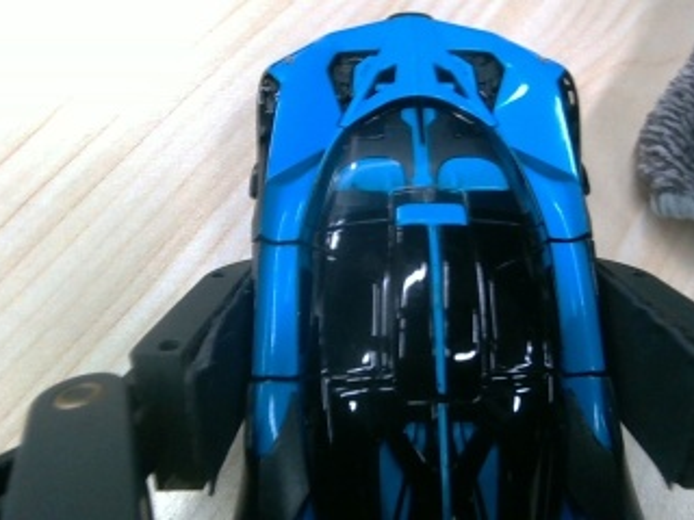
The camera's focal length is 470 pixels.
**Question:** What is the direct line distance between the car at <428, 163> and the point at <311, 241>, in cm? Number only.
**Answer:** 2.5

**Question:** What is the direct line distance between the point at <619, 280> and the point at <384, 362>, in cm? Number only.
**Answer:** 4.2

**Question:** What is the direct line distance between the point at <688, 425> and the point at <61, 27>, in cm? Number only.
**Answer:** 17.2

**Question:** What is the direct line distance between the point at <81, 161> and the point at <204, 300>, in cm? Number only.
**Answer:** 7.1

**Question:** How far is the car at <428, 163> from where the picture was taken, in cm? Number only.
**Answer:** 8.3

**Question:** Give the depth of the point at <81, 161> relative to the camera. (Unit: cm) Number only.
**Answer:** 12.4

